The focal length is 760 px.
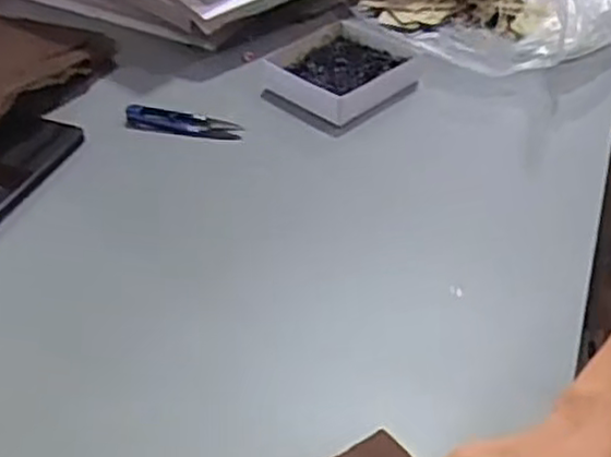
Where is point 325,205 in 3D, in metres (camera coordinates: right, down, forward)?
(0.017, -0.019, 0.627)

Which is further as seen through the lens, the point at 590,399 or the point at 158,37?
the point at 158,37

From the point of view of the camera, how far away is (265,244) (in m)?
0.636

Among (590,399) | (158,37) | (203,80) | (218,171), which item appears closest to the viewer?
(590,399)

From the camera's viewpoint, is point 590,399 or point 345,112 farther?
point 345,112

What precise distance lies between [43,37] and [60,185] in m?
0.236

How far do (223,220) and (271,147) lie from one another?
0.071 metres

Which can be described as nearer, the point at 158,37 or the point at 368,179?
the point at 368,179

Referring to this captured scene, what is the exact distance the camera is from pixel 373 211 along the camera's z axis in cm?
63.8

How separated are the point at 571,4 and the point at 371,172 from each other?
9.04 inches

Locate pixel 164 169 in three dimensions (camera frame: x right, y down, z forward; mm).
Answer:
(-113, -47, 611)

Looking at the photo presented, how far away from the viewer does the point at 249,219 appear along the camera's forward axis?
62.1 cm

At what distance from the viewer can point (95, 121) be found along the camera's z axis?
2.108ft

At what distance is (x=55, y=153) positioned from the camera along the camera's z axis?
611mm

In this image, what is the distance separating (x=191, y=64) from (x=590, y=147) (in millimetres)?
366

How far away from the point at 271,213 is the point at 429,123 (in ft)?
0.505

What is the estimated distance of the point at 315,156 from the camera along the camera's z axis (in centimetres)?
61.7

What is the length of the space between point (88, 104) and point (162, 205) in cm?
12.5

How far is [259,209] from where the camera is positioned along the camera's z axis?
2.029 feet

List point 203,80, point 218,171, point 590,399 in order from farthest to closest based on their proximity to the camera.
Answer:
point 203,80, point 218,171, point 590,399

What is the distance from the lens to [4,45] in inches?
29.82

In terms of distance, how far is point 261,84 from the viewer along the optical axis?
665 millimetres

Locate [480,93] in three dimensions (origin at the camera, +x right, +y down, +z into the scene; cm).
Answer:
(15.2, -11.7, 66.0)
